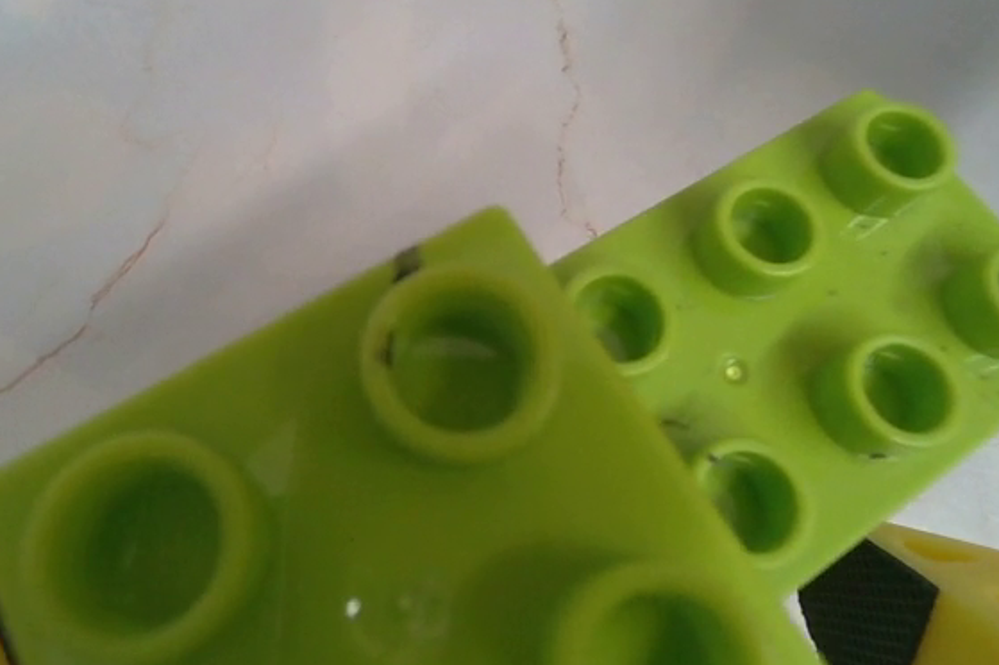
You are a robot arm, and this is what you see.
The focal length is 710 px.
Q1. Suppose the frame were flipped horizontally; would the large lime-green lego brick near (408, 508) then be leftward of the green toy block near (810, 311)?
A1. no

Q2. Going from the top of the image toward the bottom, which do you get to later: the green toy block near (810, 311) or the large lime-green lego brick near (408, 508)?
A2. the large lime-green lego brick

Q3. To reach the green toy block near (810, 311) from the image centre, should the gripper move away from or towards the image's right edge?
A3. towards

